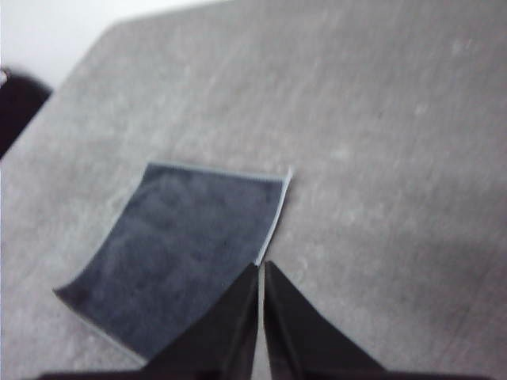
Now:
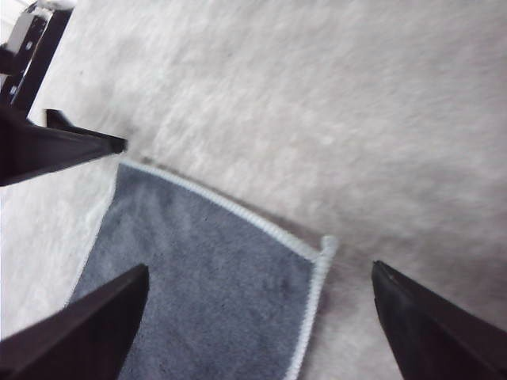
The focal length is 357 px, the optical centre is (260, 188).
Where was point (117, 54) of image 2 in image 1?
[127, 106]
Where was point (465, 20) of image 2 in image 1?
[338, 98]
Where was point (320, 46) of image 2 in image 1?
[280, 105]
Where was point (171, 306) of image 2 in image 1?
[197, 226]
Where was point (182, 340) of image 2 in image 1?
[207, 238]
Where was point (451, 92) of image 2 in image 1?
[334, 121]
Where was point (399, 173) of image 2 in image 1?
[316, 149]
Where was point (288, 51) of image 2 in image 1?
[263, 107]
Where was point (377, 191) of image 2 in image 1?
[308, 156]
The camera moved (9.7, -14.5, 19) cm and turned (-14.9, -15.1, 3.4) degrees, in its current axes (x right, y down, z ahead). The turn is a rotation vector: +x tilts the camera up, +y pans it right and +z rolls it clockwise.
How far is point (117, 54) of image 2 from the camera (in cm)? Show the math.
Match in image 1: (127, 106)
Lens distortion: small
With the camera's turn undone = (127, 106) rotated by (14.9, 15.1, -3.4) degrees = (212, 14)
Disparity in x = 212 - 117 = 95 px
Pixels from centre = 212 - 260 = -48 px
Depth = (focal length * move right - pixels from centre * move ahead) / disparity = (357 * 9.7 - (-48) * 19) / 95 = (3462.9 - (-912)) / 95 = 4374.9 / 95 = 46.1 cm
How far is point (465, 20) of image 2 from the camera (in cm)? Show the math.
Match in image 1: (338, 98)
Lens distortion: small
With the camera's turn undone = (338, 98) rotated by (14.9, 15.1, -3.4) degrees = (452, -36)
Disparity in y = -36 - 20 = -56 px
Pixels from centre = -36 - 188 = -224 px
Depth = (focal length * move down - pixels from centre * move ahead) / disparity = (357 * (-14.5) - (-224) * 19) / (-56) = (-5176.5 - (-4256)) / (-56) = -920.5 / (-56) = 16.4 cm
